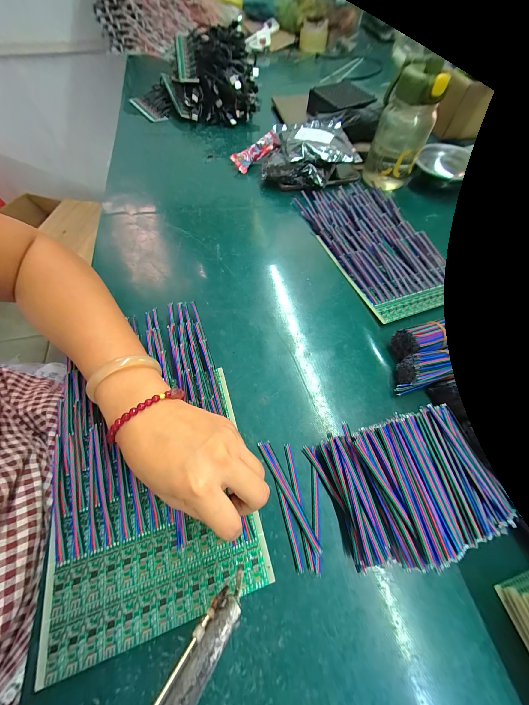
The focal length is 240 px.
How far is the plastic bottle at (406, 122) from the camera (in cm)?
41.2
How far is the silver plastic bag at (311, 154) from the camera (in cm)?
47.3
